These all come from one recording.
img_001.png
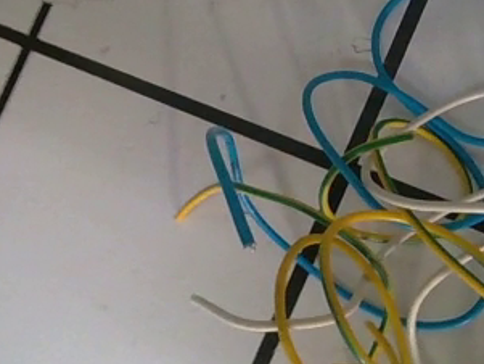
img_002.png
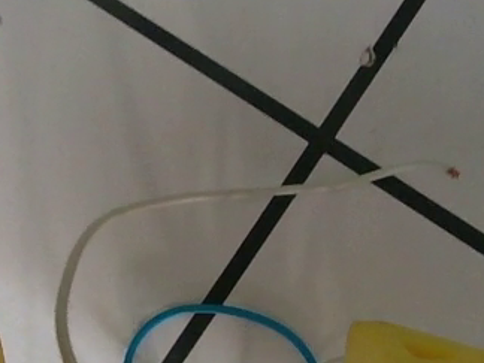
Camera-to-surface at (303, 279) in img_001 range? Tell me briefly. Looks like 0.152 m.
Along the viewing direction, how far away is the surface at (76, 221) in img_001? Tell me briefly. About 0.170 m.
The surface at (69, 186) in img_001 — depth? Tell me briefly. Looks like 0.172 m.
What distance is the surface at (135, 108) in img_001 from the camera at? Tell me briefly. Somewhere near 0.171 m.
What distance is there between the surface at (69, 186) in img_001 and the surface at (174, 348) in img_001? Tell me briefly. About 0.052 m apart.
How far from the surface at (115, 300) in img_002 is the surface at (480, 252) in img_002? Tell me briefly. I'd say 0.079 m.
